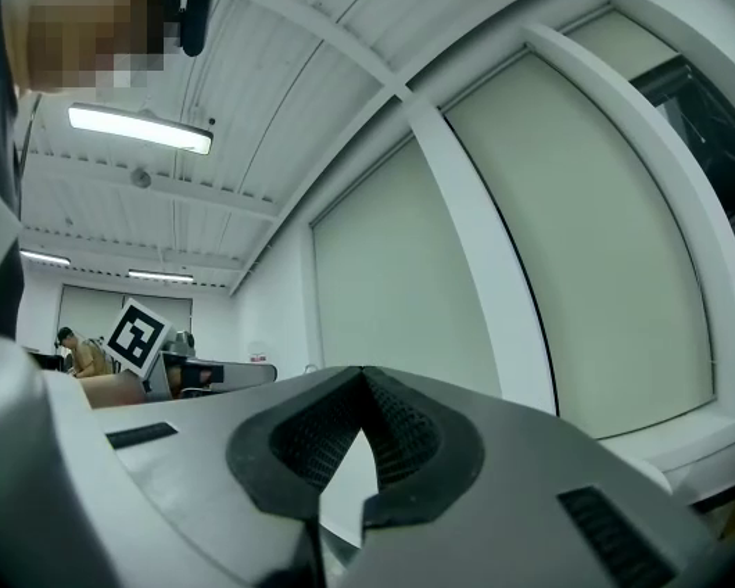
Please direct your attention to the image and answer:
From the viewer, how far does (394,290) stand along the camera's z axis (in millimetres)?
1404

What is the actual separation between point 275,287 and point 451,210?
92.34 inches

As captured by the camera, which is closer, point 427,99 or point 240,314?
point 427,99

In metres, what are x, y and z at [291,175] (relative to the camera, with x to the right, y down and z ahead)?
(-0.786, -1.215, 1.883)

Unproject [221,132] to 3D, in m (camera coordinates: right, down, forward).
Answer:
(-1.215, -1.299, 1.202)

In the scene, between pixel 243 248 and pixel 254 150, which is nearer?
pixel 254 150

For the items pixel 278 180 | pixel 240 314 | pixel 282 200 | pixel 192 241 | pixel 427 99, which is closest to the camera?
pixel 427 99

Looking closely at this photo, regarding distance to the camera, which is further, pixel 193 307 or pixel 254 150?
pixel 193 307

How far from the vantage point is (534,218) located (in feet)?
2.652

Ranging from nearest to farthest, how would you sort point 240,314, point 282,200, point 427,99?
point 427,99 < point 282,200 < point 240,314

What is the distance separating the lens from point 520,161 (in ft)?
2.673

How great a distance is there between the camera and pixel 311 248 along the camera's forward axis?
7.265 ft

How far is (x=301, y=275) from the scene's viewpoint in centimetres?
207.0

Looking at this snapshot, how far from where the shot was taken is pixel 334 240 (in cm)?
194.0

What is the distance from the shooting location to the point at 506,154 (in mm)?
861

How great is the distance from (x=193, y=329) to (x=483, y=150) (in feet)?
20.045

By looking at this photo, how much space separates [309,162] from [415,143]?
1065mm

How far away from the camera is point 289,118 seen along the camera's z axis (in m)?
1.261

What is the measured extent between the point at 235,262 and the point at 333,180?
2.866m

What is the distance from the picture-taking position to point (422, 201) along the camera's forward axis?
1.254 meters

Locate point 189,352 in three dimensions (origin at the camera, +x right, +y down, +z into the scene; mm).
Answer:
(-215, 78, 208)

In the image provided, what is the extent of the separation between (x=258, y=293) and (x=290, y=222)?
1446mm

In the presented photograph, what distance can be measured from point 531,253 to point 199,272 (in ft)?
17.327
